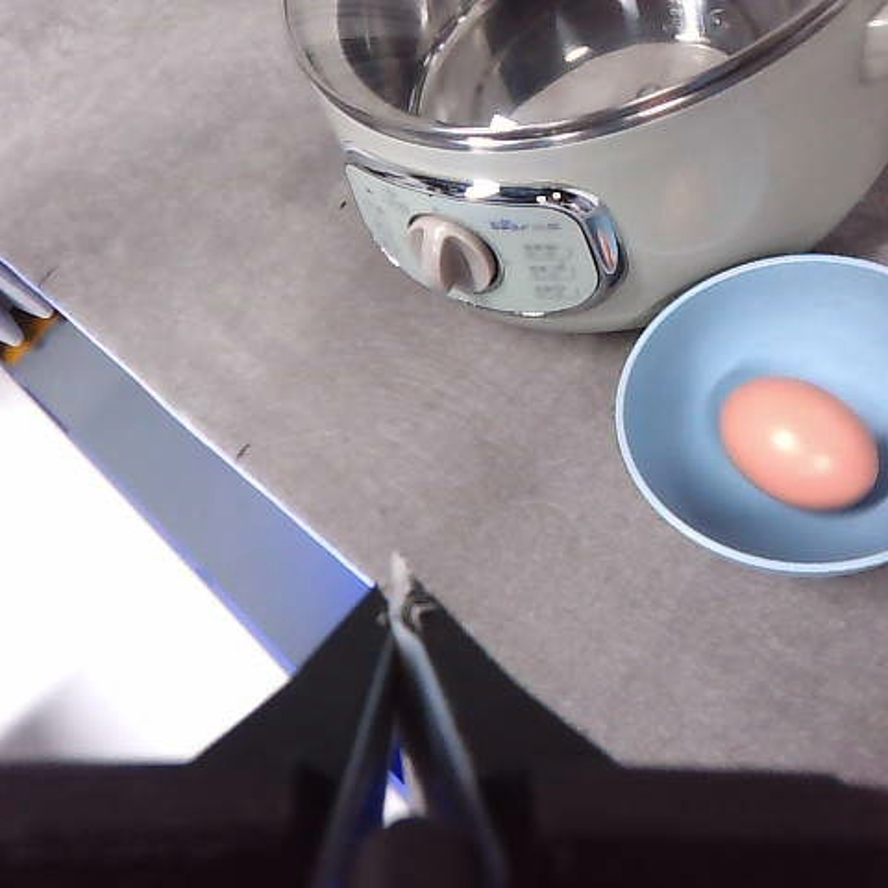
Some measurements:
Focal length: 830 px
Input: Grasp planning: width of the knob at (456, 259)?
A. 18 mm
B. 36 mm
Output: B. 36 mm
Input: How far is the knob at (456, 259) from me, looking through this camera?
A. 166 mm
B. 324 mm
Output: B. 324 mm
Input: the depth at the brown egg at (794, 435)?
A. 215 mm
B. 422 mm
C. 591 mm
D. 301 mm
Output: D. 301 mm
